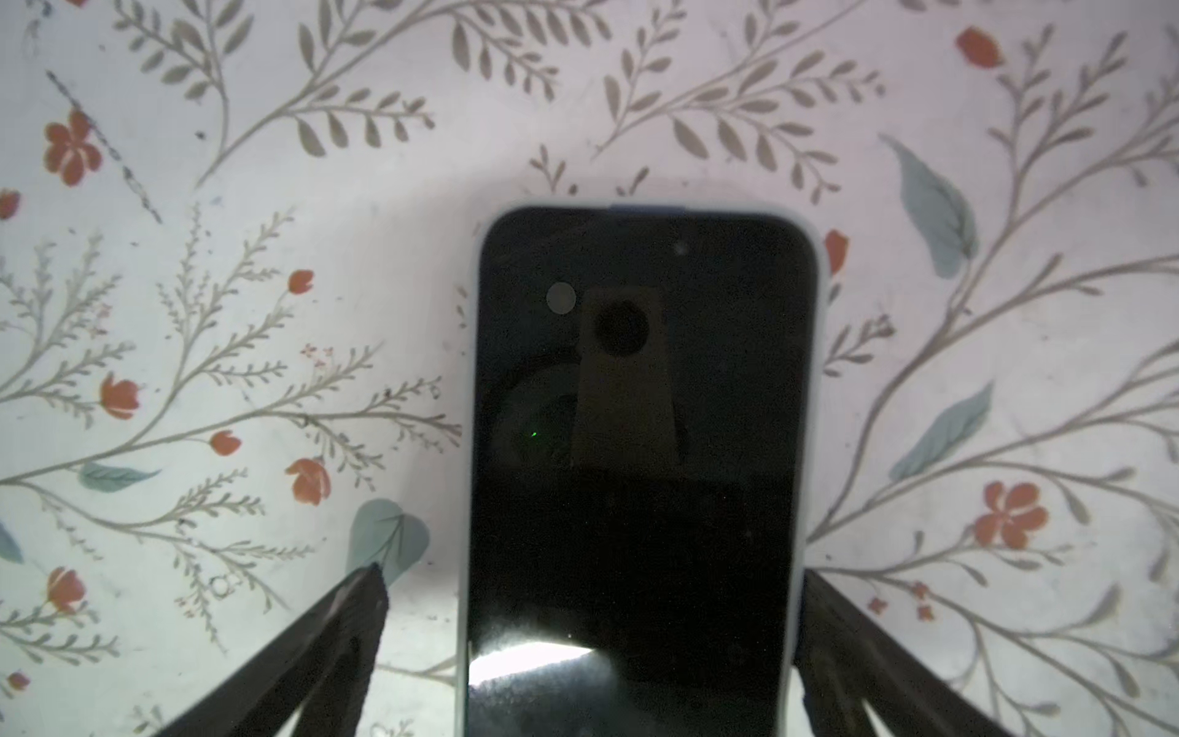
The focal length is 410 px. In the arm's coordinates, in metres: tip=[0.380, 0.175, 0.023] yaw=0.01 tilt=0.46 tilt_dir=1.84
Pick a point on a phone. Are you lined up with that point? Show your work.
Phone: at (648, 323)
Where the gripper would land: (582, 593)
Gap right in the picture: about 0.015 m
Gap up in the picture: about 0.058 m
Picture right, in the arm's axes = (cos(yaw), sin(yaw)) = (cos(0.01), sin(0.01)) = (1.000, 0.010)
Picture up, in the arm's axes = (-sin(yaw), cos(yaw)) = (-0.010, 1.000)
Move = gap right * picture right + gap up * picture up = 0.015 * (1.000, 0.010) + 0.058 * (-0.010, 1.000) = (0.014, 0.058) m
Goal = tip + move = (0.380, 0.175) + (0.014, 0.058) = (0.394, 0.233) m
Length of the move = sqrt(0.014^2 + 0.058^2) = 0.060 m
Lined up (within 0.02 m)? 0.060 >= 0.02, so no
